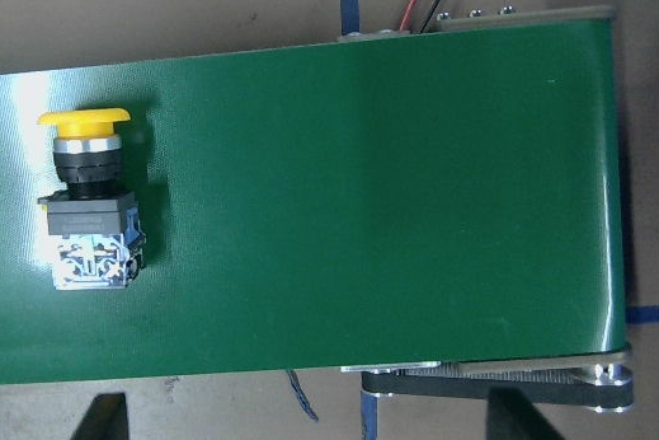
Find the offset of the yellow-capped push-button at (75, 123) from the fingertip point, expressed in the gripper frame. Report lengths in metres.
0.093 to the left, then 0.075 up, then 0.107 forward
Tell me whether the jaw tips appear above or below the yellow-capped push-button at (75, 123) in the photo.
below
